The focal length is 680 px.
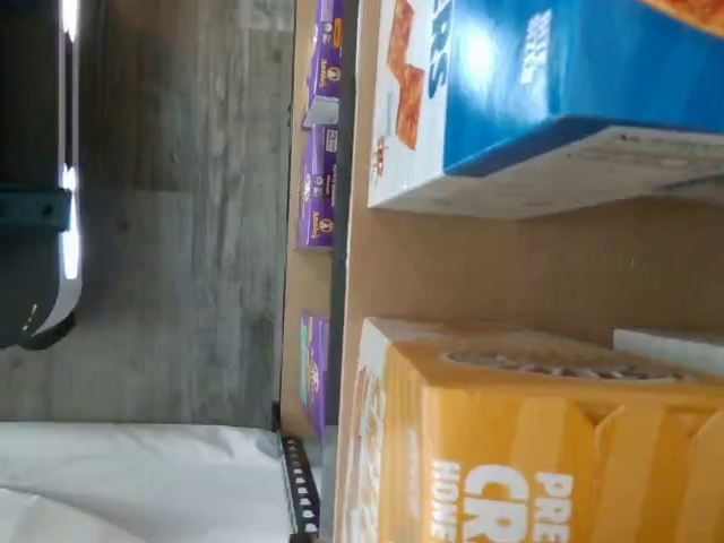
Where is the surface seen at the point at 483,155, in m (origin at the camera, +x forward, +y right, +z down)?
(0.165, 0.027, -0.031)

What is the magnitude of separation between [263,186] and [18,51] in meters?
0.417

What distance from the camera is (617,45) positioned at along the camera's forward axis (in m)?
0.120

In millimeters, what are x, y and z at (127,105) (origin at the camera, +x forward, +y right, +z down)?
(1001, -356, -259)

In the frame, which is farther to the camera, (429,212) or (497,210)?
(429,212)

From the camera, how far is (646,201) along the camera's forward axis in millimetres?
357

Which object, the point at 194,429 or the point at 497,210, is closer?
the point at 497,210

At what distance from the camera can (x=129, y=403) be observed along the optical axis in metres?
1.012

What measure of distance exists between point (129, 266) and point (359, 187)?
763mm

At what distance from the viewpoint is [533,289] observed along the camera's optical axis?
346 mm

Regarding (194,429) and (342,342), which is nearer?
(342,342)

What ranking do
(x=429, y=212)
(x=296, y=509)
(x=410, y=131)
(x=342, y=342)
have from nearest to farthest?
(x=410, y=131), (x=429, y=212), (x=342, y=342), (x=296, y=509)

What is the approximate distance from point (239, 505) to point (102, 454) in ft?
0.673

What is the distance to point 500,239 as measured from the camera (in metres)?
0.342

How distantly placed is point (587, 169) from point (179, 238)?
0.913 metres

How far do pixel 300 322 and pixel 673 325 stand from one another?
0.678 m

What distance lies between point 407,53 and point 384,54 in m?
0.056

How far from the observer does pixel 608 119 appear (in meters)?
0.122

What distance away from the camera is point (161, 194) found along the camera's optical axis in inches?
39.87

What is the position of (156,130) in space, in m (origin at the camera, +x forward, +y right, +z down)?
(1.009, -0.316, -0.225)

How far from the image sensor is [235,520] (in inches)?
38.94

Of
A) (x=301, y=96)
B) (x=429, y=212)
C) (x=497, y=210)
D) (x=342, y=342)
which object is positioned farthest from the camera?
(x=301, y=96)

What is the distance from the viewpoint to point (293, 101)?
99.4 cm
